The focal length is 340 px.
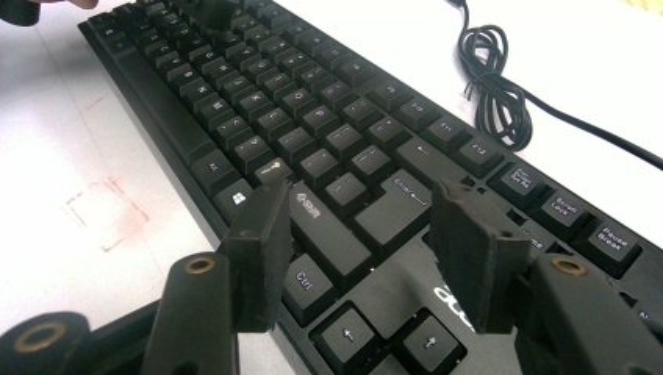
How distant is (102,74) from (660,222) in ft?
1.114

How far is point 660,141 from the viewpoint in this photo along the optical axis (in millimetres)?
188

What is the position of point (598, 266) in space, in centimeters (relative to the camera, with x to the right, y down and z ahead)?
(10.0, 3.0, 12.6)

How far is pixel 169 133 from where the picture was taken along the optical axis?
17.6cm

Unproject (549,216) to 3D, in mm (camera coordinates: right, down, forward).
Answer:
(87, 12, 134)

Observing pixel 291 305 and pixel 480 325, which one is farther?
pixel 291 305

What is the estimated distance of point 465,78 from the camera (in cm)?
22.5

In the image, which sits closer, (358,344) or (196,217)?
(358,344)

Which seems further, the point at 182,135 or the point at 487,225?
the point at 182,135

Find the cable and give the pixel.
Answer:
(502, 94)

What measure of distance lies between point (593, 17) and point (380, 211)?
0.271m

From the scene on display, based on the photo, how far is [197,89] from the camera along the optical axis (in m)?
0.192

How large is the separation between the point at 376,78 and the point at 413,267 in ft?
0.371

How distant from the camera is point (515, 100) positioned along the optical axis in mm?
178

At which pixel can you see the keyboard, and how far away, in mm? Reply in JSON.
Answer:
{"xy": [258, 102], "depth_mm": 183}

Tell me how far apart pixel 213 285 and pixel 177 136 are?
133mm

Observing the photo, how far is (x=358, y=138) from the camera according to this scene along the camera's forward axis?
0.162 meters

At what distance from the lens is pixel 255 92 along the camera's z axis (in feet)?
0.630

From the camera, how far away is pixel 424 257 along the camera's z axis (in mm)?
131
